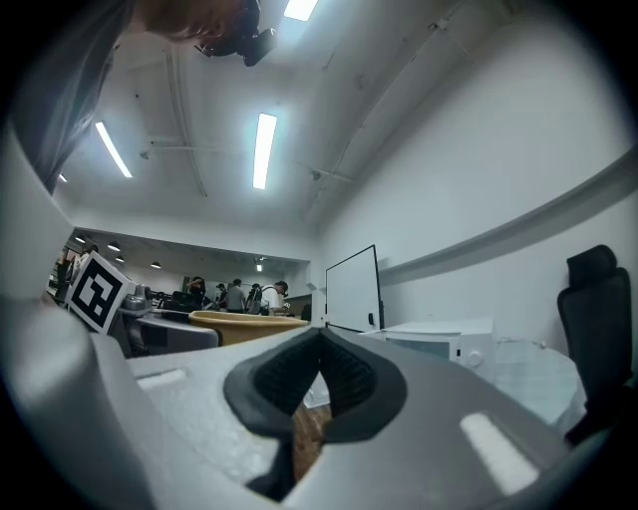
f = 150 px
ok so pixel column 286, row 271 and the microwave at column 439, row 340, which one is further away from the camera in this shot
pixel column 286, row 271

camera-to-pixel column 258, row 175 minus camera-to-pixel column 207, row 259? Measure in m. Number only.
-3.14

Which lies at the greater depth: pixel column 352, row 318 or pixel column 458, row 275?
pixel column 352, row 318

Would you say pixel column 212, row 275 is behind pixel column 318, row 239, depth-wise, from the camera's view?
Yes.

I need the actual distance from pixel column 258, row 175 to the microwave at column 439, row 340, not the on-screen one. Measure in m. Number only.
2.49

